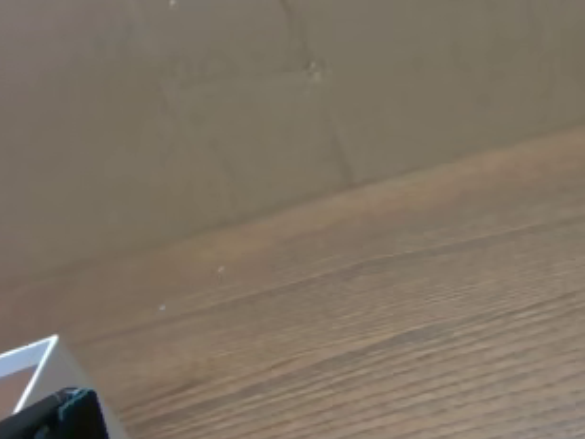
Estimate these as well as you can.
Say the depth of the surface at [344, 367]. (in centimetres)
I'd say 40.4 centimetres.
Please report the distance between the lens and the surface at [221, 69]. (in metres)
It's about 0.603 metres away.
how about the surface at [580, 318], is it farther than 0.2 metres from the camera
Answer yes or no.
Yes
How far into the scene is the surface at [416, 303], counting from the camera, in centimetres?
It's about 43.0 centimetres away.
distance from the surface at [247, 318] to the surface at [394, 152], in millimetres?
That's roughly 230 millimetres.
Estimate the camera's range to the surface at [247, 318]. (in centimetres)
Its depth is about 50.2 centimetres.
